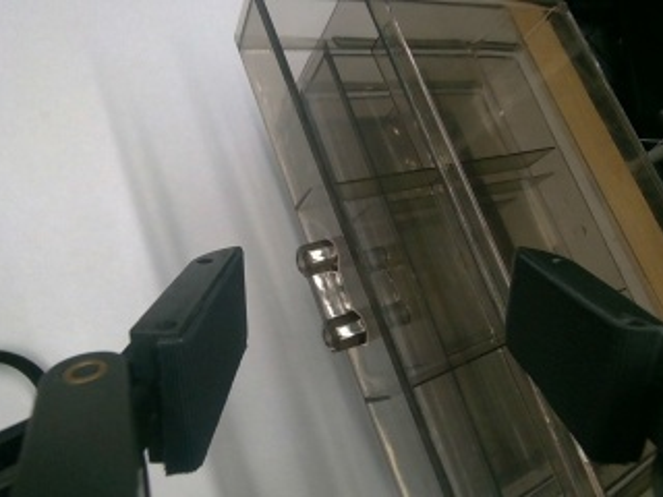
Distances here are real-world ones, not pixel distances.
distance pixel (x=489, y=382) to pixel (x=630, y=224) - 0.13 m.
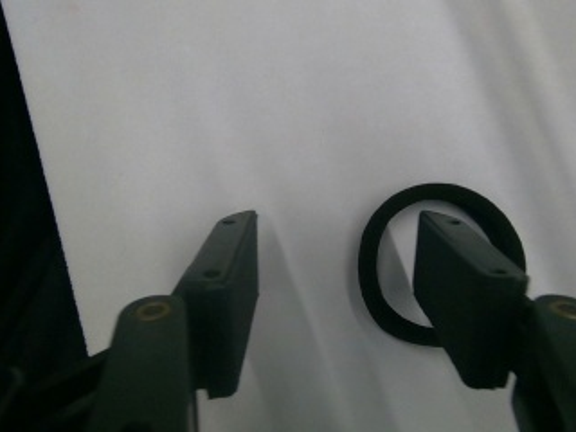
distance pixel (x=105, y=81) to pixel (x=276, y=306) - 0.08 m.
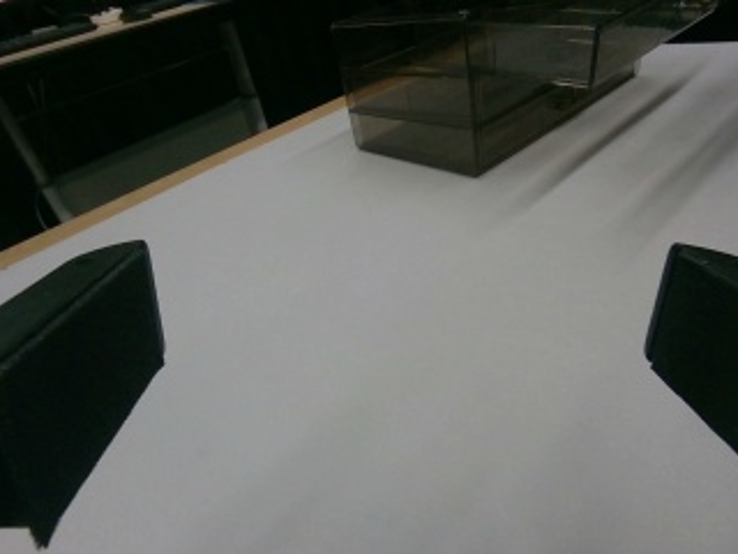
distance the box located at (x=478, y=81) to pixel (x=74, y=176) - 1.59 m.
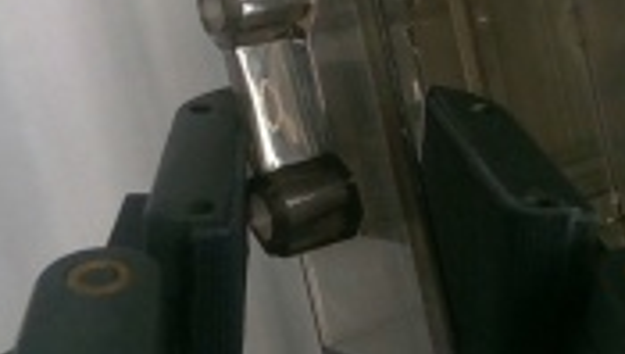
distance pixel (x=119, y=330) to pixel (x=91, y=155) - 0.11 m.
